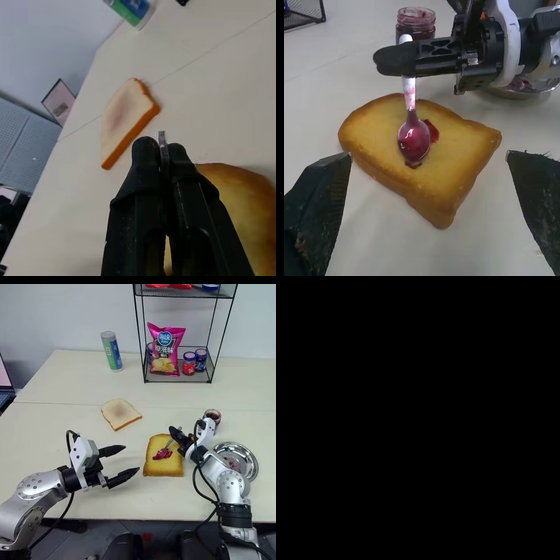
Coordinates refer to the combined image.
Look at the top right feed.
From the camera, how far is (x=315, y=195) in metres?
0.063

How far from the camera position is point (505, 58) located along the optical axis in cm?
18.3

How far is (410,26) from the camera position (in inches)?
11.67

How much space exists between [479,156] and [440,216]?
0.222ft

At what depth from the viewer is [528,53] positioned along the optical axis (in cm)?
19.1

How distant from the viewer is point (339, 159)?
3.34 inches

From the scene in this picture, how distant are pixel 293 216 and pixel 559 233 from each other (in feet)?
0.248

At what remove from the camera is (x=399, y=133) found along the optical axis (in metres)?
0.184

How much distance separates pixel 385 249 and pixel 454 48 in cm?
16.6

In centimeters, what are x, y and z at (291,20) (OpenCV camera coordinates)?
(-28.2, -25.6, 47.8)

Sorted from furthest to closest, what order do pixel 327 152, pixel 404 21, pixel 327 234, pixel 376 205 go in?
pixel 404 21 → pixel 327 152 → pixel 376 205 → pixel 327 234

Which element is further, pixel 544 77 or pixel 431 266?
pixel 544 77

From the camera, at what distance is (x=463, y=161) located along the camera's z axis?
19.8cm

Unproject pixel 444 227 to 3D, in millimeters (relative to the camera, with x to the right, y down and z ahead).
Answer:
(16, 66, 169)

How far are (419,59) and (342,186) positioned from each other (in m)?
0.136

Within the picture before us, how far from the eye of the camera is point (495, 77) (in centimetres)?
19.6
